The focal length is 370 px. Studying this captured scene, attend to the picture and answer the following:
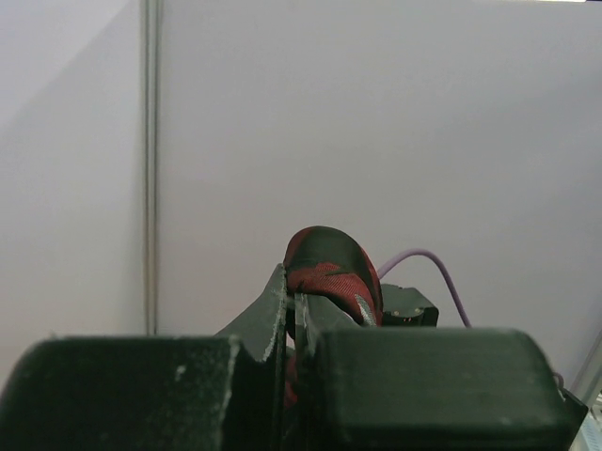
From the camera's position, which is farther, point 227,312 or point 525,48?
point 227,312

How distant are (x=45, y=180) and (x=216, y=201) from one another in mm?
344

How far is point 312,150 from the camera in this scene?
77.2cm

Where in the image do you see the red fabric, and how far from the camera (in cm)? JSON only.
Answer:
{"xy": [324, 268], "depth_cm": 12.1}

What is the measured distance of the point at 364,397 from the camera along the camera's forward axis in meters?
0.034

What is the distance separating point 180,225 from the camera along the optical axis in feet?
3.107

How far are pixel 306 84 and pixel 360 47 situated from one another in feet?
0.408

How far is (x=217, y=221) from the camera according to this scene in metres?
0.903

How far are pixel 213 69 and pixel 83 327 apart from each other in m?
0.667

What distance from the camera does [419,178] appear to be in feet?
2.344

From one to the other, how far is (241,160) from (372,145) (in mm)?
295

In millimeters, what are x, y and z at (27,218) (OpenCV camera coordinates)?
(-509, -17, 678)

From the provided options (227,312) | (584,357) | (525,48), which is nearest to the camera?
(525,48)

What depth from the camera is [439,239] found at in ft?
2.406

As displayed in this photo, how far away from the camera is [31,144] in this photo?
65.2 centimetres

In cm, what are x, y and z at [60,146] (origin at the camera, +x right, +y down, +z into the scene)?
(-46.4, -15.7, 70.4)

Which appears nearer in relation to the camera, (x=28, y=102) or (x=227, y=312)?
(x=28, y=102)

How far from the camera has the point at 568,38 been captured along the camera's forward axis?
583 millimetres
